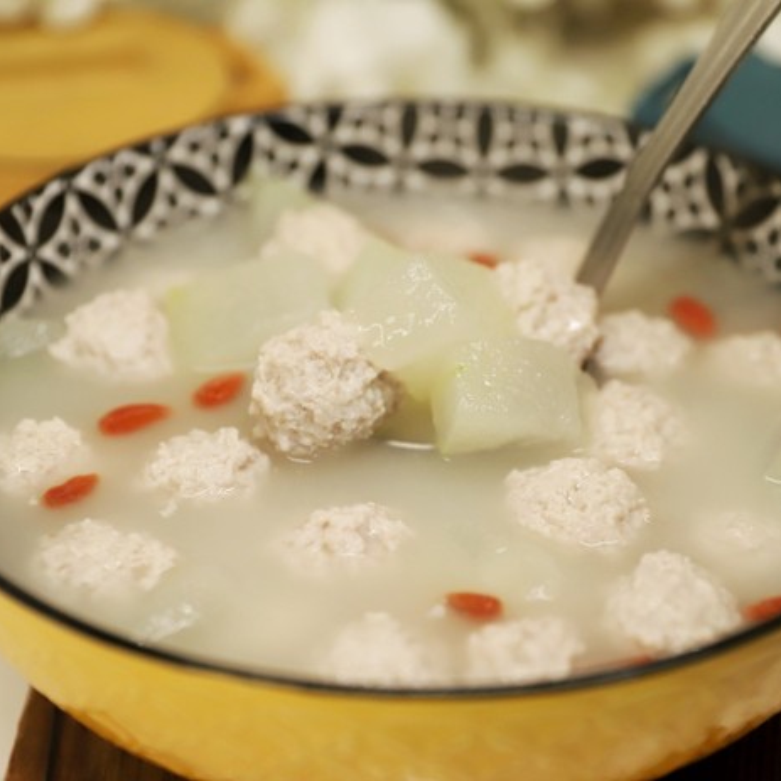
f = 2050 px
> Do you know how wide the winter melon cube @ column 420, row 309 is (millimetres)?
37 millimetres
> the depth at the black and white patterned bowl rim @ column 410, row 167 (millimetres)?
515 millimetres
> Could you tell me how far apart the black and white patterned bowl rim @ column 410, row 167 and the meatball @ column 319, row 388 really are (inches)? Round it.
5 inches
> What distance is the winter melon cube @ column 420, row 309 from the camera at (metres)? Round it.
0.42 metres
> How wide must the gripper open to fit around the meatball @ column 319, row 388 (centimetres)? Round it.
3 centimetres
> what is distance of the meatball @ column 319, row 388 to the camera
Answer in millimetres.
407 millimetres
